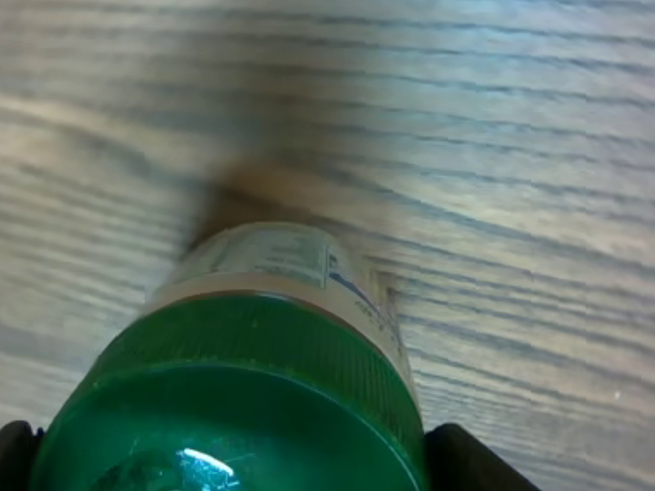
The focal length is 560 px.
Of point (311, 371) and the label at pixel (273, 261), the one with the larger depth is the label at pixel (273, 261).
Of point (226, 100) and point (386, 409), the one with the larger depth is point (226, 100).
From the lens, point (519, 193) is about 16 cm away.
Seen from the camera, point (176, 55) lies at a depth of 15 cm.
